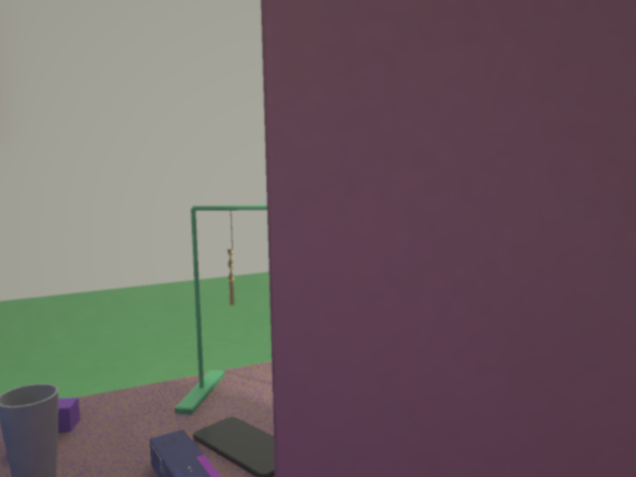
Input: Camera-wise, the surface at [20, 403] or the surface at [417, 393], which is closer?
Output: surface at [417, 393]
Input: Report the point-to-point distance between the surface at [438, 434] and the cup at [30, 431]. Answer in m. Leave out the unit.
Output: 0.572
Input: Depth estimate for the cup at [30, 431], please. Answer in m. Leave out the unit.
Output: 0.607
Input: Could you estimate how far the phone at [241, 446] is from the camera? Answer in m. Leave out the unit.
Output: 0.711
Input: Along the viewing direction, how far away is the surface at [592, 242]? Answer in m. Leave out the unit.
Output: 0.196
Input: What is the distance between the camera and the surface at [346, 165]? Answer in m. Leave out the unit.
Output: 0.205
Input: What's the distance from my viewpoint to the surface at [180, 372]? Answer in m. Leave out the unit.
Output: 2.673
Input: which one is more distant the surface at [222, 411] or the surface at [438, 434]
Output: surface at [222, 411]
